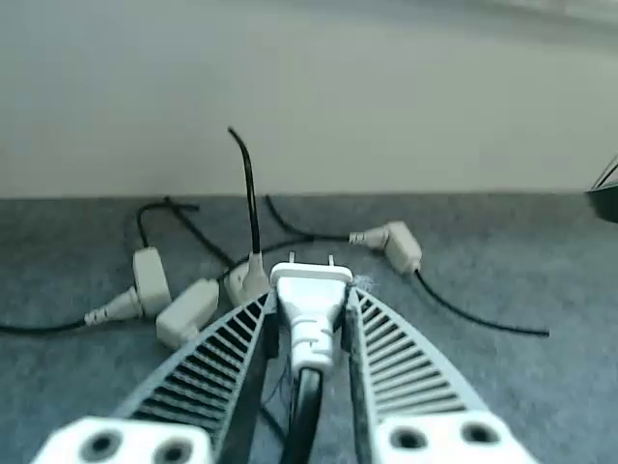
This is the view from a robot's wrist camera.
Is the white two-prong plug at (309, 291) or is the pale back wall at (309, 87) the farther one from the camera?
pale back wall

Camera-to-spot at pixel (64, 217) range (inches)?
16.3

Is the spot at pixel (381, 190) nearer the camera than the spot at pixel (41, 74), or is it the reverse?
spot at pixel (41, 74)

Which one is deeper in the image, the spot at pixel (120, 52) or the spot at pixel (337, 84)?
spot at pixel (337, 84)

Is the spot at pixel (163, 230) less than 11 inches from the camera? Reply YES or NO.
NO

